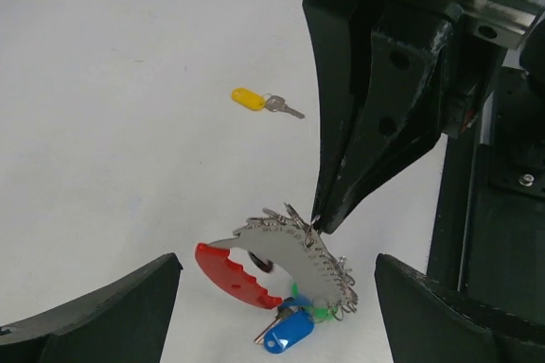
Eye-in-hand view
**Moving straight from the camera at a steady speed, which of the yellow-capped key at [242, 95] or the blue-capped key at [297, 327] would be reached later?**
the yellow-capped key

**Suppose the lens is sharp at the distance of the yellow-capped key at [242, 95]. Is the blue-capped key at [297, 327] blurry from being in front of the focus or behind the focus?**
in front of the focus

